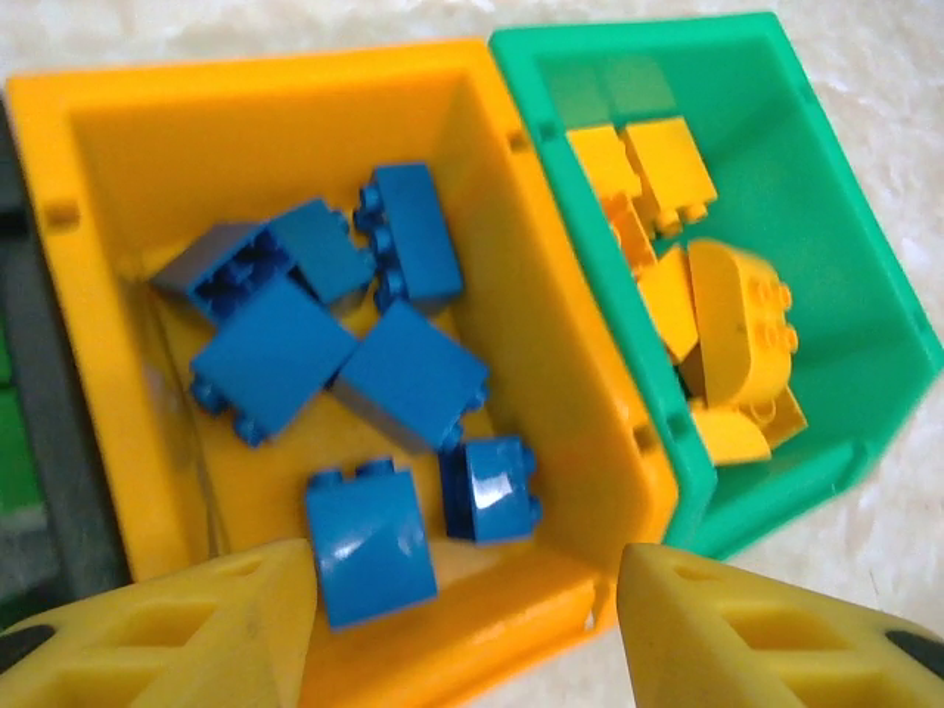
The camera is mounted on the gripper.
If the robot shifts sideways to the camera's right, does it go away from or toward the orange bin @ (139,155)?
away from
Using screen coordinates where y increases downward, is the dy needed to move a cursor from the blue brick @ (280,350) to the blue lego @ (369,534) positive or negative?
positive
